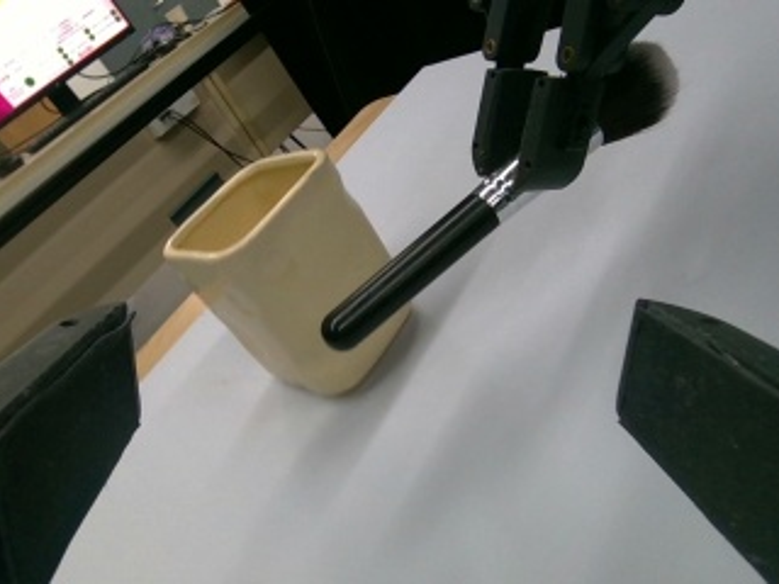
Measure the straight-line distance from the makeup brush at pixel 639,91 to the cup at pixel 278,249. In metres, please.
Roughly 0.149 m in a straight line.
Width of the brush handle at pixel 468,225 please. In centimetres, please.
It's about 1.5 cm across.
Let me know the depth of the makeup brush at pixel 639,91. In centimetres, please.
Approximately 18.2 cm.
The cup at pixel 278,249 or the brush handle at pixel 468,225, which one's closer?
Closer: the brush handle
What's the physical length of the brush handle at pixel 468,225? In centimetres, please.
close to 7.9 cm
